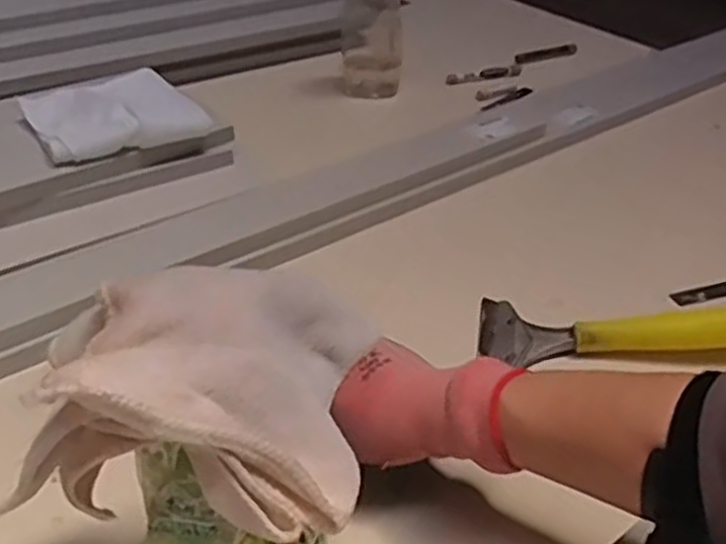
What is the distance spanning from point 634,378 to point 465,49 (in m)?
1.212

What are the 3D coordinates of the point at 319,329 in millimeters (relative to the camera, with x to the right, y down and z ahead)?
(-19, 25, 334)

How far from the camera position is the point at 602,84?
1.361m

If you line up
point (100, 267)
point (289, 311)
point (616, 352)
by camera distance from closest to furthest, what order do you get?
point (289, 311)
point (616, 352)
point (100, 267)

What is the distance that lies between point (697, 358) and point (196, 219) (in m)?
0.440

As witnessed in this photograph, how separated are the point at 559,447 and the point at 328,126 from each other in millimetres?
677

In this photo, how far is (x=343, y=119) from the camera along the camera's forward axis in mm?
977

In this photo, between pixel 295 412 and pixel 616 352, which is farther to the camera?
pixel 616 352

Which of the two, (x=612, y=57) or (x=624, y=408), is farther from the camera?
(x=612, y=57)

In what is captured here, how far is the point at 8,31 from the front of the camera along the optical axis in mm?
959

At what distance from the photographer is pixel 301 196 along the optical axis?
2.442 ft

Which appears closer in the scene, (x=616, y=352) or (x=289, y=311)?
(x=289, y=311)

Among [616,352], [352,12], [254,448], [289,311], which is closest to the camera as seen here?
[254,448]

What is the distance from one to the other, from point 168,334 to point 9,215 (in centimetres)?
46.6

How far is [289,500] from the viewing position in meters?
0.270

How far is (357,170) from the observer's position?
785mm

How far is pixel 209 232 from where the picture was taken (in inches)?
28.07

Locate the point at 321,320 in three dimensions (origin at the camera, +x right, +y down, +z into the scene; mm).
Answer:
(-18, 21, 337)

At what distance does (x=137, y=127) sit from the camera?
0.722 meters

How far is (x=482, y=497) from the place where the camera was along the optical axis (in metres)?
0.455

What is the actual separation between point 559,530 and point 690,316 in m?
0.207

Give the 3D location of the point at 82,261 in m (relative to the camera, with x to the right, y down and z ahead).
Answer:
(-0.246, -0.009, 0.689)

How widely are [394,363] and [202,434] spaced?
0.675ft
